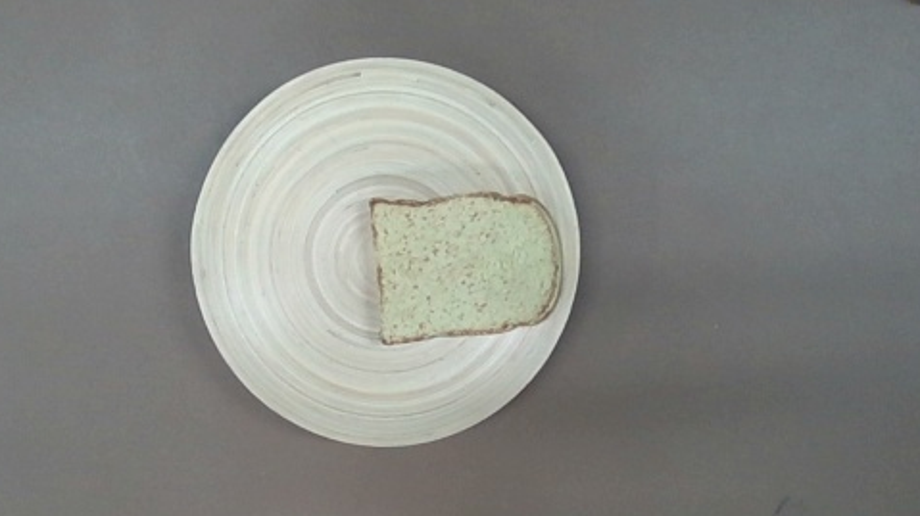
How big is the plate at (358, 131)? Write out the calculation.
Physical size: about 29.9 cm
Opposite edges: (193, 253), (579, 253)
Size in pixels = 579 - 193 = 386 px
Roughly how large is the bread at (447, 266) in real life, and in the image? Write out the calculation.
Physical size: about 14.2 cm
Opposite edges: (377, 272), (559, 258)
Size in pixels = sqrt((559 - 377)^2 + (272 - 258)^2) = 183 px
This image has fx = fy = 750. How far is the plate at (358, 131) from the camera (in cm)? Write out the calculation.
Distance = focal length * physical size / size in pixels = 750 * 29.9 / 386 = 58.1 cm
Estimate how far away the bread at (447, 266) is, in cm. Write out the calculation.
Distance = focal length * physical size / size in pixels = 750 * 14.2 / 183 = 58.2 cm
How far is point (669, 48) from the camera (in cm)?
58.2
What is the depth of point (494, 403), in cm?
60.2
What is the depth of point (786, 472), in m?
0.653
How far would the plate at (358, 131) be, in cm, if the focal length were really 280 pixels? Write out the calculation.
Distance = focal length * physical size / size in pixels = 280 * 29.9 / 386 = 21.7 cm
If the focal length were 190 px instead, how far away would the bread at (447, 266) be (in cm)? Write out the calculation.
Distance = focal length * physical size / size in pixels = 190 * 14.2 / 183 = 14.7 cm
